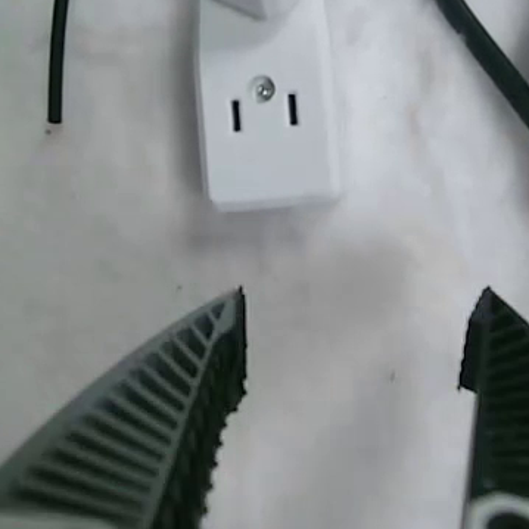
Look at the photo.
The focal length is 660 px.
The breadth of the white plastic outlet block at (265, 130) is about 2.9 cm.
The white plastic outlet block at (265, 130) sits 13.6 cm from the camera.
